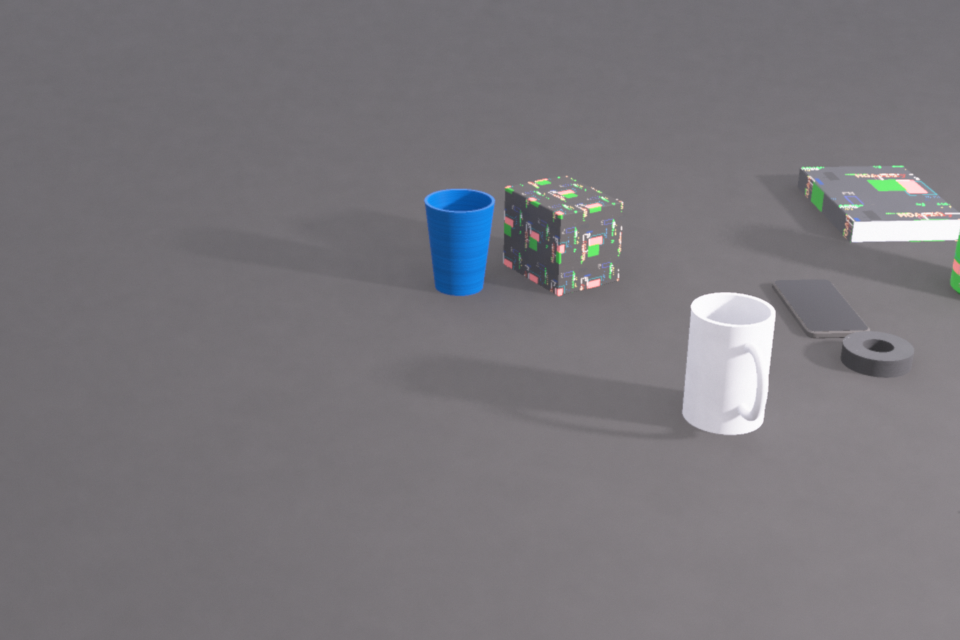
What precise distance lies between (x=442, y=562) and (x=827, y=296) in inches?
26.51

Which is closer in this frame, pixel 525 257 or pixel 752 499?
pixel 752 499

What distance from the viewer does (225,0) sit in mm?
3054

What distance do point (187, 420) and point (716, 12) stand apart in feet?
6.776

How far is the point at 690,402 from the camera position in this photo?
1274mm

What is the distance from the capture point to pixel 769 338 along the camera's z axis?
1.240m

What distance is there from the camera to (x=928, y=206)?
176.5 centimetres

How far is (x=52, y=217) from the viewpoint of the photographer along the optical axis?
176.5 cm

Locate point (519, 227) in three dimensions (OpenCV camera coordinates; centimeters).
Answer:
(4.6, -10.9, 159.0)

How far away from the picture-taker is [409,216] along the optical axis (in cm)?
178.7

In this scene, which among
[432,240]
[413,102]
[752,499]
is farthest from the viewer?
[413,102]

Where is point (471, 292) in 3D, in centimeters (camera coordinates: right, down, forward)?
(-1.0, -3.2, 155.2)

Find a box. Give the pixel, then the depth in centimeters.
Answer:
[562,234], 152.3 centimeters

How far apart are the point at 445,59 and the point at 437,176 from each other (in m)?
0.701

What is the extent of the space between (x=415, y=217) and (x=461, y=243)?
0.281 m

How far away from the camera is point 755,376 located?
1.244 meters

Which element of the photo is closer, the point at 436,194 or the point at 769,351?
the point at 769,351

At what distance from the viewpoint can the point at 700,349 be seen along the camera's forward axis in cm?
124.4
